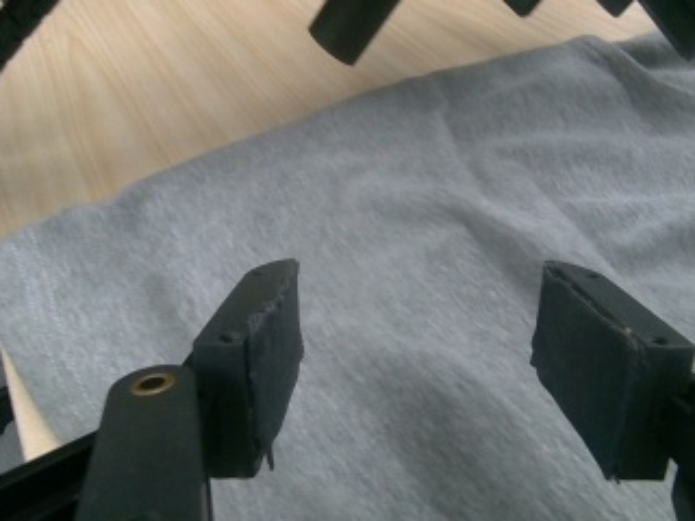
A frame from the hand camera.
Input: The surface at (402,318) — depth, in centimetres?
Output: Around 16.3 cm.
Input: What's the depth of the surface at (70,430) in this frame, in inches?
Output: It's 5.9 in away.
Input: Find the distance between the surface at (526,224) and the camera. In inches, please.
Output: Roughly 6.9 in from the viewpoint.
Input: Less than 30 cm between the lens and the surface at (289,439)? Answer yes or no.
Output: yes
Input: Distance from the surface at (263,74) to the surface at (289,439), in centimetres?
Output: They're about 18.8 cm apart.
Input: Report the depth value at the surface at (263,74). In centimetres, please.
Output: Approximately 25.1 cm.
